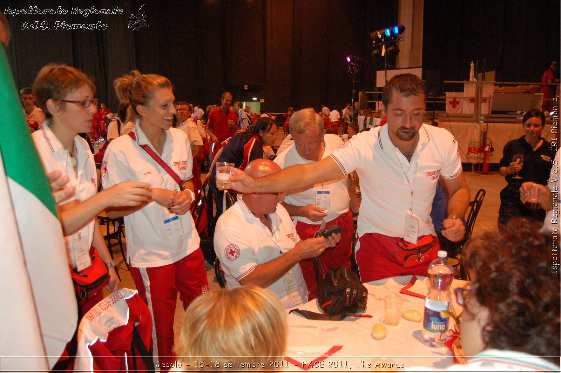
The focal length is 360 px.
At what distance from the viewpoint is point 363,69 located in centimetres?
2075

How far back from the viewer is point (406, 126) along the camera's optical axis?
2.13 m

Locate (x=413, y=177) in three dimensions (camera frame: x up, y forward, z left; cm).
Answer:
(6, 218, -82)

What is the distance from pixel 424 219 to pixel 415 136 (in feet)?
1.74

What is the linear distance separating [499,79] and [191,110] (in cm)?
1468

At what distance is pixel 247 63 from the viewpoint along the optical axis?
64.0 ft

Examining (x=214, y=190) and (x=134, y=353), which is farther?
(x=214, y=190)

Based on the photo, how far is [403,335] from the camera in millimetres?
1511

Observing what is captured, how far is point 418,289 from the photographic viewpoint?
1.90 metres

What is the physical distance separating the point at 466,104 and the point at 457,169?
862 centimetres

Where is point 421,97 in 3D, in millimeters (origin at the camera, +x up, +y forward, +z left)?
(527, 2117, -838)

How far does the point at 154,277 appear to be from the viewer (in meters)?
2.17

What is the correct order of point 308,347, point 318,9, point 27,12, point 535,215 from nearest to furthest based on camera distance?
point 308,347 → point 535,215 → point 27,12 → point 318,9

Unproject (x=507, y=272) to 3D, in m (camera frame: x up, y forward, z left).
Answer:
(-0.19, 0.78, -0.50)

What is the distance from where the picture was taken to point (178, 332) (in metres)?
3.01

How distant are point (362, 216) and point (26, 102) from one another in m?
5.99

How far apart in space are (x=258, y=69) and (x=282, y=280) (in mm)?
19006

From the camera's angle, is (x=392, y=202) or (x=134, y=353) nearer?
(x=134, y=353)

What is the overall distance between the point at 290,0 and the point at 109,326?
2130 centimetres

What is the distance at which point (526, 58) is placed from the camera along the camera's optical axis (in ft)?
48.9

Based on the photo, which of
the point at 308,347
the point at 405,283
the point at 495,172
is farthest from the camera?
the point at 495,172

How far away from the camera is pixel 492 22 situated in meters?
15.7

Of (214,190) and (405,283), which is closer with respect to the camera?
(405,283)
